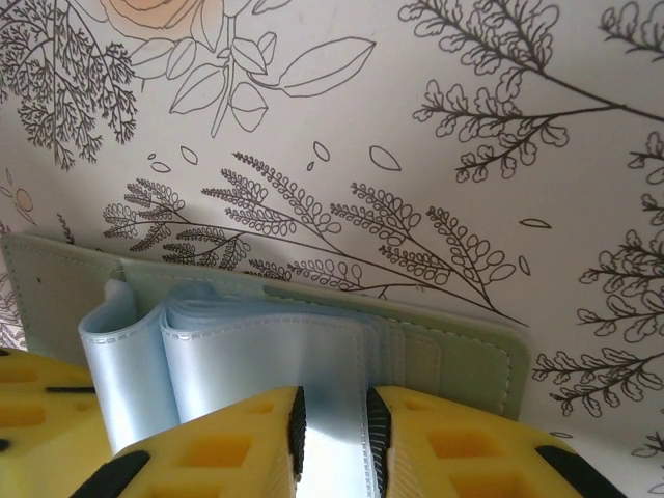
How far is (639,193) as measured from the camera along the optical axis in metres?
0.063

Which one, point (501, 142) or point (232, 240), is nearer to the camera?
point (501, 142)

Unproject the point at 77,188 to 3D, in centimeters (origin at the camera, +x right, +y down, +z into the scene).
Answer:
(-7.4, -1.7, 11.5)

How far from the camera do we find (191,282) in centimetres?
10.5

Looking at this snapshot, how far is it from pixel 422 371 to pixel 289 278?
3.6 cm

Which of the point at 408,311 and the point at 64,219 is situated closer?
the point at 408,311

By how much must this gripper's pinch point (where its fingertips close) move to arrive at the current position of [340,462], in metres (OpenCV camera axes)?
(0.000, 0.016, 0.003)

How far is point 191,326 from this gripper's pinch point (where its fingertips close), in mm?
39

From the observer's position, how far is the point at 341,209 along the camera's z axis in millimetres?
84

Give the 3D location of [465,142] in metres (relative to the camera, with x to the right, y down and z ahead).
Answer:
(0.023, -0.019, 0.071)

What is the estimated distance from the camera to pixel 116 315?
0.108 meters

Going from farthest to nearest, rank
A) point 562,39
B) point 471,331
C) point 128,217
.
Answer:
point 128,217 > point 471,331 > point 562,39

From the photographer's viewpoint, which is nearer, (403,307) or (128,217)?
(403,307)

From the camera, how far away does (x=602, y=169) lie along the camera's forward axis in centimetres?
6.4

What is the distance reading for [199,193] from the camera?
9.8cm

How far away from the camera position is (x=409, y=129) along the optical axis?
0.074m

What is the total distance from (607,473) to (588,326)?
1.29 inches

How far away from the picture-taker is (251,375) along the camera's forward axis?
0.094 m

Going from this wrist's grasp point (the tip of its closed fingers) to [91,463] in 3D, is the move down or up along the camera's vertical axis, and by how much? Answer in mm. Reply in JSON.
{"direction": "down", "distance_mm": 19}

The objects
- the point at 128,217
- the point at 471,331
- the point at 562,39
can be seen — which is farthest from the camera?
the point at 128,217

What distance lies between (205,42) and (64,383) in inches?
3.82

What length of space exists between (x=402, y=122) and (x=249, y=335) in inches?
2.18

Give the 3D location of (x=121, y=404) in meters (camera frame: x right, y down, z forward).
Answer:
(-0.053, 0.038, 0.099)

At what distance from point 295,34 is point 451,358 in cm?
7.1

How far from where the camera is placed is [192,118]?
9.2cm

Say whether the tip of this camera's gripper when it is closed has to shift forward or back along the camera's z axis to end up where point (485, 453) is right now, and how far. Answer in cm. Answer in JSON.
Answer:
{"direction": "back", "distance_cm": 2.6}
